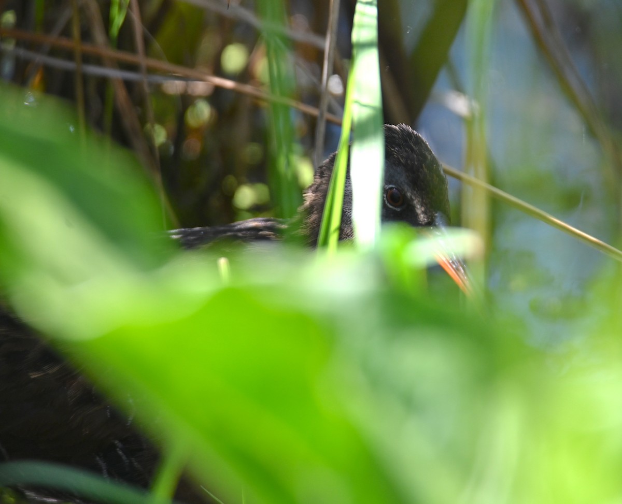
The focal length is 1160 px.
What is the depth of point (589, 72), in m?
0.52
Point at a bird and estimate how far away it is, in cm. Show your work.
Position in the image: (398, 199)
Endpoints: (184, 246), (441, 171)
Apparent span = √((441 - 184)² + (246 - 171)²) = 268 px
True span ≈ 9.0 cm
Distance = focal length · true span / apparent span = 1160 · 9.0 / 268 = 39.0 cm
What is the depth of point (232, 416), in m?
0.17
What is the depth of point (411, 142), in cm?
38.9
